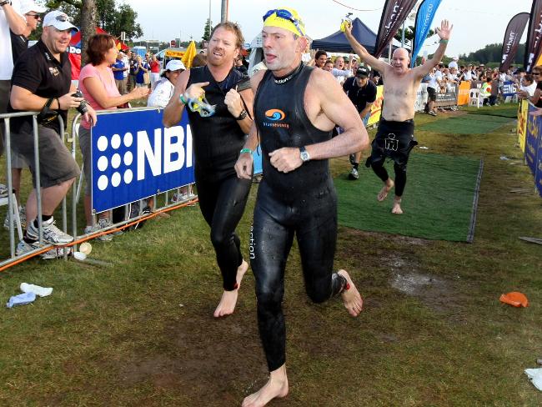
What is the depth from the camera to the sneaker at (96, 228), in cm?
615.8
